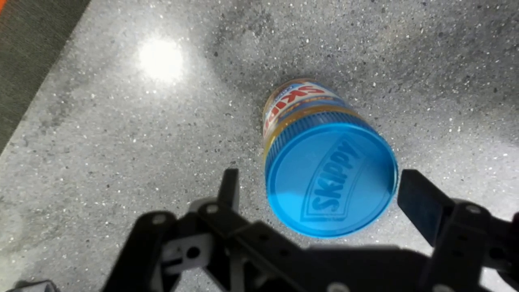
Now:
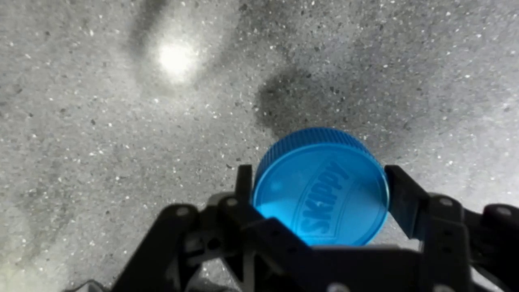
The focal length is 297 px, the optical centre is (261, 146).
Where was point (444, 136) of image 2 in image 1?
hidden
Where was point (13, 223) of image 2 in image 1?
[10, 225]
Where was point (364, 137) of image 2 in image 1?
hidden
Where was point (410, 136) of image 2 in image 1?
hidden
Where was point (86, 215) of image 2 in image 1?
[71, 237]
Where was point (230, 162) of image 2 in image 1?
hidden
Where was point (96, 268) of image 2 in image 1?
[58, 273]
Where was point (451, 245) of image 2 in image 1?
on the gripper
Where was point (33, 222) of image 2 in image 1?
[27, 229]
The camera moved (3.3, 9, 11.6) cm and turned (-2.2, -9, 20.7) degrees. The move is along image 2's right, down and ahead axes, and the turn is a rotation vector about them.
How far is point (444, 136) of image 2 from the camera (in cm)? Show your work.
Same point in image 1: hidden, so can't triangulate
Depth ≈ 22.0 cm
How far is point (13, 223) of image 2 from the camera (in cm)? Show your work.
Same point in image 1: (10, 225)
Lens distortion: small
With the camera's turn undone = (10, 225) rotated by (2.2, 9, -20.7) degrees = (118, 272)
Parallax in x = 118 - 13 = 105 px
Pixels from centre = 118 - 261 = -143 px
Depth = (focal length × move right - pixels from centre × move ahead) / parallax = (297 × 3.3 - (-143) × 11.6) / 105 = (980.1 - (-1658.8)) / 105 = 2638.9 / 105 = 25.1 cm
